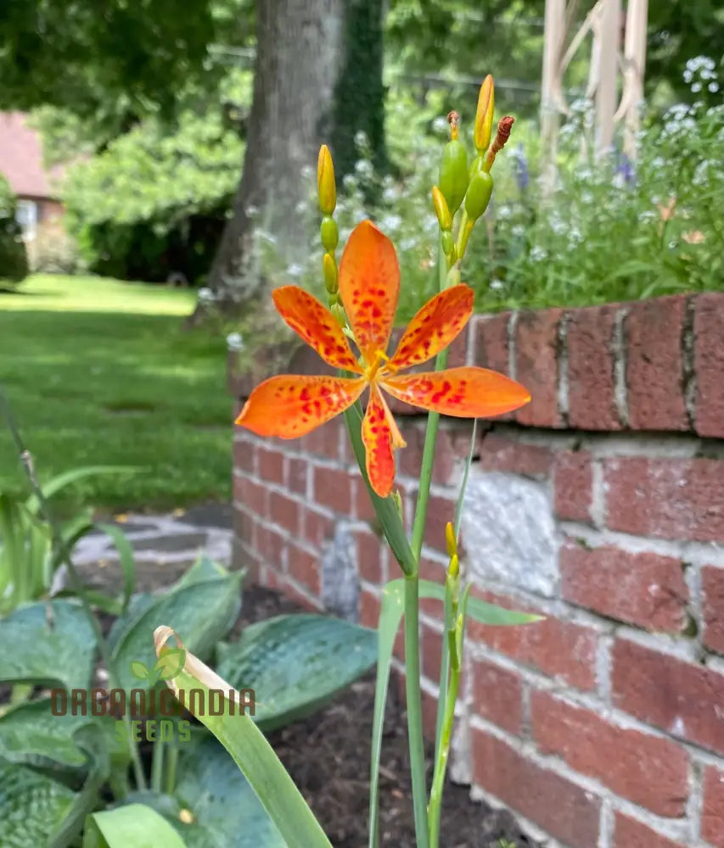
Can you measure the unopened bud cluster at (466,175) to the orange spotted flower at (373,363)?
[A] 4.4 cm [B] 7.3 cm [C] 2.6 cm

[A]

Compared to 12 cm, is the orange spotted flower at (373,363) wider?
[A] Yes [B] No

[B]

The unopened bud cluster at (466,175), length end to end?
[A] 4.0 cm [B] 2.4 cm

[A]

How far is the green seed pod at (453,174) from where the picture was taken?
[A] 41.4 cm [B] 12.5 cm [C] 18.6 cm [D] 27.8 cm

[D]

